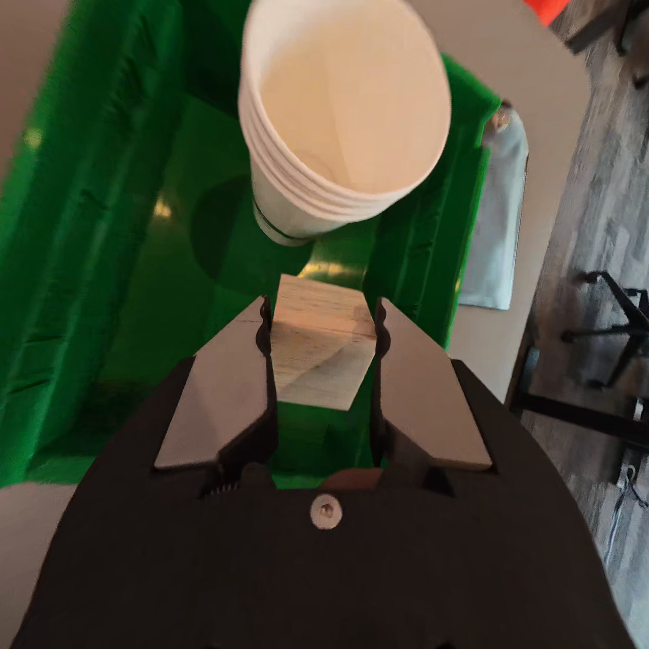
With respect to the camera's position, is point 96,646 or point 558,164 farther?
point 558,164

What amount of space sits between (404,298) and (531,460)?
155 mm

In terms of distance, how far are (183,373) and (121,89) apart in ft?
0.503

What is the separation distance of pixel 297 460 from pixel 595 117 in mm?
2410

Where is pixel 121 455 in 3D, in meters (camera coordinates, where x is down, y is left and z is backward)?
(0.030, 0.046, -0.062)

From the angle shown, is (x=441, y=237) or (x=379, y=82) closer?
(x=379, y=82)

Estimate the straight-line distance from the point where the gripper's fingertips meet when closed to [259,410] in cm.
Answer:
9.0

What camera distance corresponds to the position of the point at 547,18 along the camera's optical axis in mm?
1086

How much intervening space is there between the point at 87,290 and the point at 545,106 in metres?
0.511

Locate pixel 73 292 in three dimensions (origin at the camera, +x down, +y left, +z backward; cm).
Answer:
(-1.7, 13.2, -14.3)

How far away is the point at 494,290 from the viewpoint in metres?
0.307

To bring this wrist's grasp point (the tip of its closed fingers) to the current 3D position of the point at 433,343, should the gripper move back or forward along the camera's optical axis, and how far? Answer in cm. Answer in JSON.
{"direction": "back", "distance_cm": 5.3}

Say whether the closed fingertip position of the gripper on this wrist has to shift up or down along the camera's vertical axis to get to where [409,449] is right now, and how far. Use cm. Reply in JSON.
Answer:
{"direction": "down", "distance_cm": 4.5}

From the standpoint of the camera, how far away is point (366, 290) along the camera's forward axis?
9.93 inches

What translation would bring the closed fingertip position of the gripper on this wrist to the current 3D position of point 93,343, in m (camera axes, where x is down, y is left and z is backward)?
(0.026, 0.146, -0.020)

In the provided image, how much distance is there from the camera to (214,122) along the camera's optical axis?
0.703 feet

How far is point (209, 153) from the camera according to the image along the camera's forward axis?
213mm

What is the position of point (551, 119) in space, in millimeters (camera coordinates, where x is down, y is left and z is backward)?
(-256, -283, -340)

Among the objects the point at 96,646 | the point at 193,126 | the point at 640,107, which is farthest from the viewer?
the point at 640,107

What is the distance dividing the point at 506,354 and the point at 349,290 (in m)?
0.269

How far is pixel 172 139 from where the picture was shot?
201mm

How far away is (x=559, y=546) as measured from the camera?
0.049m

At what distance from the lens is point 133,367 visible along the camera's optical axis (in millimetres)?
200

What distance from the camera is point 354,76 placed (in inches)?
5.13

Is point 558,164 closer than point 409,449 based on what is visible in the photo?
No

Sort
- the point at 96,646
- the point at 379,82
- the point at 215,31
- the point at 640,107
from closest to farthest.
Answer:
1. the point at 96,646
2. the point at 379,82
3. the point at 215,31
4. the point at 640,107

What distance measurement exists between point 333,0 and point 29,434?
0.243 metres
